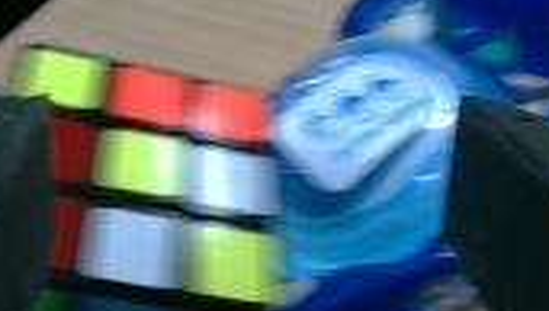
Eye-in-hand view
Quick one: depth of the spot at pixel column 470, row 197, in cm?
9.9
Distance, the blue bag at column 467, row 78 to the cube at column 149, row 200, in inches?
6.3
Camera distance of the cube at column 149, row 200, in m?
0.164
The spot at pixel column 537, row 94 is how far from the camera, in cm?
27.9
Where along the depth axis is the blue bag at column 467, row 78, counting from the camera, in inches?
11.0
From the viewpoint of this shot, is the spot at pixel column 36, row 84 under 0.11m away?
no
